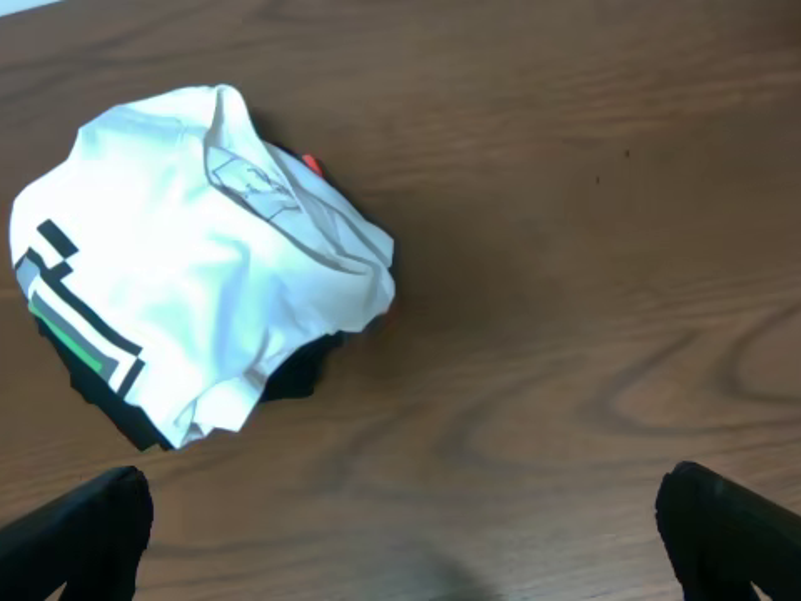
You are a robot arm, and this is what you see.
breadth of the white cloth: 18 centimetres
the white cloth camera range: 32 centimetres
